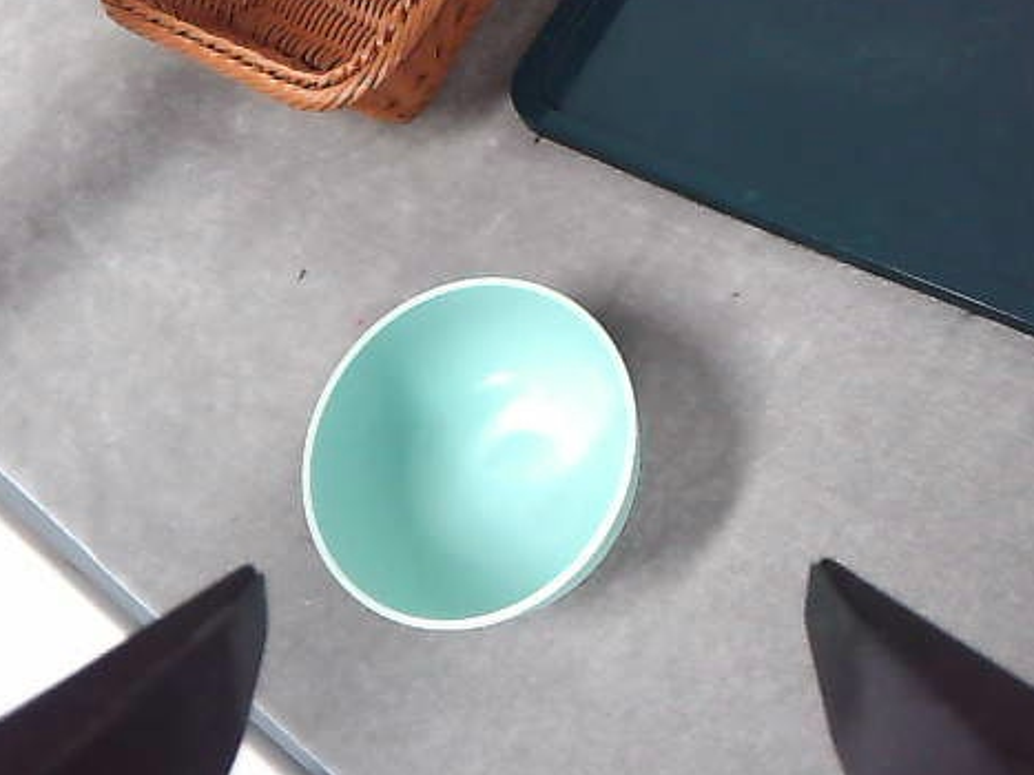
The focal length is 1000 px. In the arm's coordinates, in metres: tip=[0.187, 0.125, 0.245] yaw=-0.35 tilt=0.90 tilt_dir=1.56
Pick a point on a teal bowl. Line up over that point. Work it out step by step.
Teal bowl: pixel (470, 452)
Where the gripper would land: (813, 756)
Error right in the picture: about -0.115 m
Error up in the picture: about 0.110 m
Picture right, in the arm's axes = (cos(yaw), sin(yaw)) = (cos(-0.35), sin(-0.35)) = (0.939, -0.343)
Picture up, in the arm's axes = (-sin(yaw), cos(yaw)) = (0.343, 0.939)
Move = error right * picture right + error up * picture up = -0.115 * (0.939, -0.343) + 0.110 * (0.343, 0.939) = (-0.070, 0.143) m
Goal = tip + move = (0.187, 0.125) + (-0.070, 0.143) = (0.117, 0.268) m
Length of the move = sqrt((-0.070)^2 + 0.143^2) = 0.159 m
Lined up before moving (within 0.02 m)? 0.159 >= 0.02, so no
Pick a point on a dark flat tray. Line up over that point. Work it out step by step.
Dark flat tray: pixel (895, 71)
Where the gripper would land: (813, 756)
Error right in the picture: about 0.061 m
Error up in the picture: about 0.239 m
Picture right, in the arm's axes = (cos(yaw), sin(yaw)) = (cos(-0.35), sin(-0.35)) = (0.939, -0.343)
Picture up, in the arm's axes = (-sin(yaw), cos(yaw)) = (0.343, 0.939)
Move = error right * picture right + error up * picture up = 0.061 * (0.939, -0.343) + 0.239 * (0.343, 0.939) = (0.139, 0.203) m
Goal = tip + move = (0.187, 0.125) + (0.139, 0.203) = (0.326, 0.328) m
Length of the move = sqrt(0.139^2 + 0.203^2) = 0.246 m
Lined up before moving (within 0.02 m)? 0.246 >= 0.02, so no
